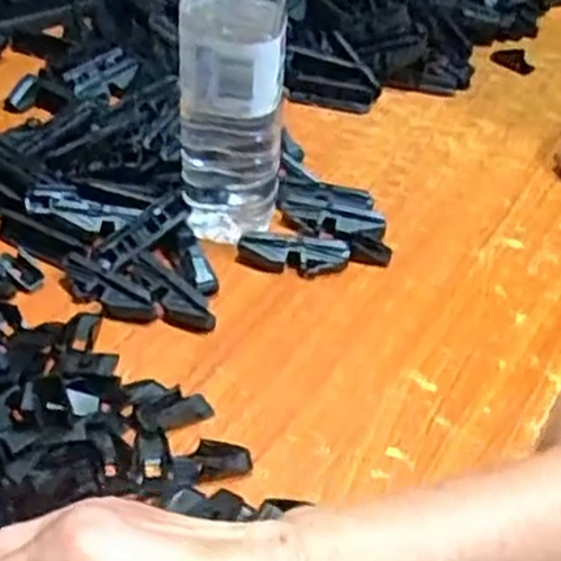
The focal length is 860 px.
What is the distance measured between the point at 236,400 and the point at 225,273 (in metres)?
0.114

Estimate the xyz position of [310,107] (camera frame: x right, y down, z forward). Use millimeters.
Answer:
(26, -149, 753)

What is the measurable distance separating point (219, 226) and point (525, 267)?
0.214m

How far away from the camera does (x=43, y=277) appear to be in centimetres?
55.8

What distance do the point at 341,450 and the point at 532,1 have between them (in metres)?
0.635

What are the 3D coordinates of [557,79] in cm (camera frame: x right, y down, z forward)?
(25.9, -18.8, 81.9)

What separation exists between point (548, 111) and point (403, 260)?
0.275m

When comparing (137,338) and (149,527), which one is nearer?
(149,527)

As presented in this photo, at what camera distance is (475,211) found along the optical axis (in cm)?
64.7

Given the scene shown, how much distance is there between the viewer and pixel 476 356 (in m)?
0.526

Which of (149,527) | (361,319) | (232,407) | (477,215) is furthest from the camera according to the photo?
(477,215)

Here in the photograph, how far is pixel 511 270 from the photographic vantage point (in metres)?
0.594

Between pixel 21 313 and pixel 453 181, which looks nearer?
pixel 21 313

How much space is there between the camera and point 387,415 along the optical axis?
0.490 m

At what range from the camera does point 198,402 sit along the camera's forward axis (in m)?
0.482

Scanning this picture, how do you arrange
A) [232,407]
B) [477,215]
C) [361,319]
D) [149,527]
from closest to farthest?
1. [149,527]
2. [232,407]
3. [361,319]
4. [477,215]

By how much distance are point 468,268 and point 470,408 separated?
0.131 meters

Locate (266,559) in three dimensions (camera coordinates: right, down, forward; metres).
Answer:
(-0.005, 0.099, 0.303)

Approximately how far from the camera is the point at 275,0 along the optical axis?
0.542 meters

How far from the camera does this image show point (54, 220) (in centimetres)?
57.9

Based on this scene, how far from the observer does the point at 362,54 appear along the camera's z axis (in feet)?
2.508

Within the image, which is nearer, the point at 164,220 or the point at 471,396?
the point at 471,396

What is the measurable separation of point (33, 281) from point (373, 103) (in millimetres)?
348
